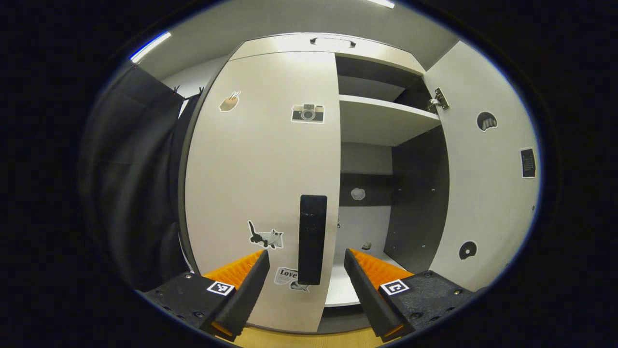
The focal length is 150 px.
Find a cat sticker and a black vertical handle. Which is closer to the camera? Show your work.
Cat sticker: pixel (267, 239), depth: about 19.2 cm
Black vertical handle: pixel (312, 230), depth: about 15.8 cm
Compare the depths: 15.8 < 19.2
Answer: black vertical handle
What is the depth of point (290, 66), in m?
0.216
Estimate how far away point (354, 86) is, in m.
0.371
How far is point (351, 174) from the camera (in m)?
0.508
